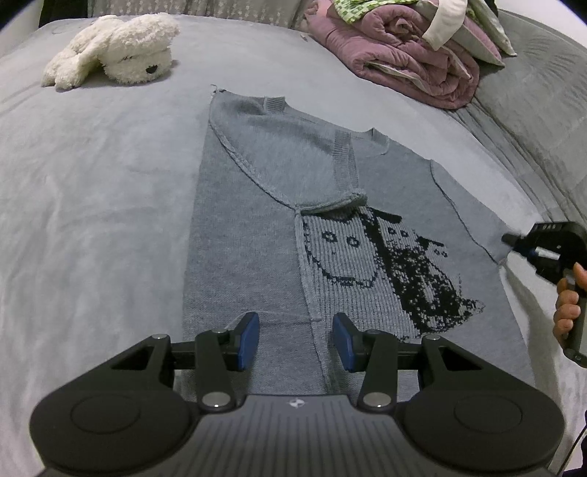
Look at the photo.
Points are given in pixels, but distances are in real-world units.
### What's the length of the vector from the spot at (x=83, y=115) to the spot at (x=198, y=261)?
Straight line: 284 mm.

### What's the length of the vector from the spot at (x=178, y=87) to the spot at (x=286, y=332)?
Straight line: 391 mm.

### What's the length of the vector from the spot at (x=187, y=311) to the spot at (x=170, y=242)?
Straight line: 59 mm.

